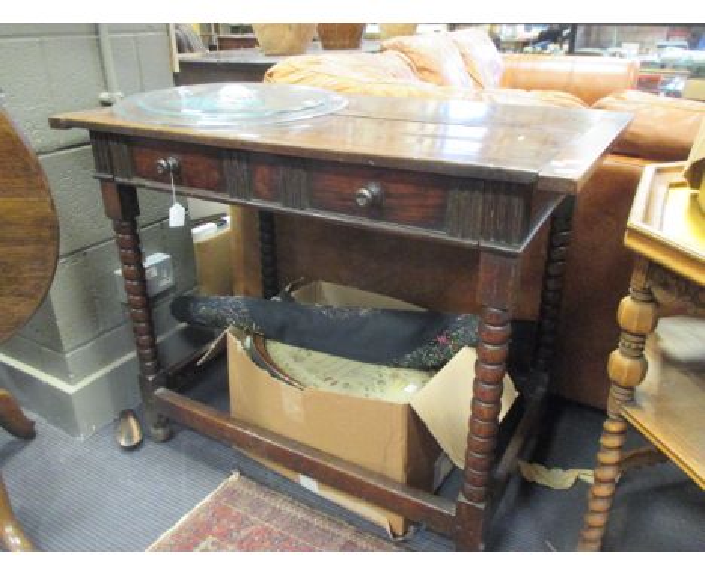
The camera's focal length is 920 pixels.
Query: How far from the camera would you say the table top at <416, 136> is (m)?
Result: 1.44m.
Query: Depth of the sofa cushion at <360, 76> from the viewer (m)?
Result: 2.09m.
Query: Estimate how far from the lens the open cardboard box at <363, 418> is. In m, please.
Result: 1.62m.
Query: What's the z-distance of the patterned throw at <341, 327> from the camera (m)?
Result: 1.83m.
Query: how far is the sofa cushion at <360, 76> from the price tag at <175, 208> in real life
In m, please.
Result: 0.69m.
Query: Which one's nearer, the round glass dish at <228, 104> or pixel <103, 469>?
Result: The round glass dish at <228, 104>.
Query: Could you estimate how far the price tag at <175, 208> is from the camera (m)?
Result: 1.60m.
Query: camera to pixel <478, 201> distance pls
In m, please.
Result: 1.33m.
